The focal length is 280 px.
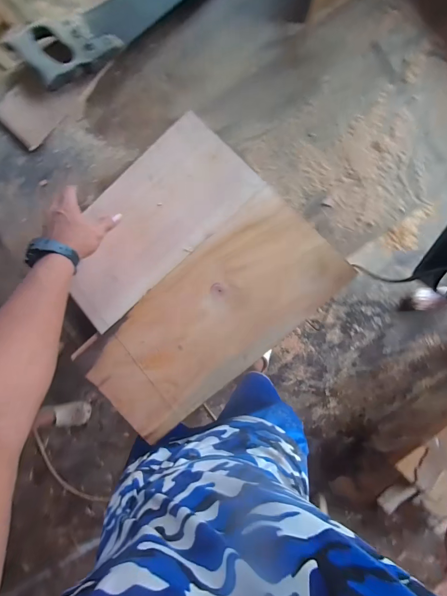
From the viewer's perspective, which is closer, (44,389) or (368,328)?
(44,389)

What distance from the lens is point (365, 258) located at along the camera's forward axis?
4.308 ft

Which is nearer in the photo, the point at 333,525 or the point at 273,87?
the point at 333,525

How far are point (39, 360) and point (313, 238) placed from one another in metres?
0.497

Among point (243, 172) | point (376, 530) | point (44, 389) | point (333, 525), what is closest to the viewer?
point (333, 525)

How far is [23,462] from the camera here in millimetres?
1417

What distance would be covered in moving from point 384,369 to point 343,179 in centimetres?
113.4

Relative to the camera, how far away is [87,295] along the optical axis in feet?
1.777

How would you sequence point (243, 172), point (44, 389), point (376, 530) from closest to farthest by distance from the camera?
point (44, 389) < point (243, 172) < point (376, 530)

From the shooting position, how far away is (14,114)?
0.575 metres

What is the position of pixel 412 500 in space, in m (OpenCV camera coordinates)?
(0.811, 0.874, 1.192)

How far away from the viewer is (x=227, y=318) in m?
0.558

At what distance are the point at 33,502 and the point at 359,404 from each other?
1.785 meters

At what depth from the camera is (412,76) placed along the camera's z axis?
56.5 cm

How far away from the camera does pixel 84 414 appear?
4.583 feet

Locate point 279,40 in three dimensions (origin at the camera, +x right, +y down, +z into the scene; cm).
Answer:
(10.7, -49.7, 57.9)

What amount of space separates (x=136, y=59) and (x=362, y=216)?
0.539 metres

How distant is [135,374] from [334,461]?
4.193 ft

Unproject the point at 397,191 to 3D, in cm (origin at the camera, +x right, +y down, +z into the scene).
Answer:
(33.7, -20.5, 57.2)

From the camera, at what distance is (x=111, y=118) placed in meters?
0.573

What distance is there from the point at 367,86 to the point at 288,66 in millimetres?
156

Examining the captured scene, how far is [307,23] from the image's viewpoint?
56.7 centimetres

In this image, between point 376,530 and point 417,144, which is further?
point 376,530
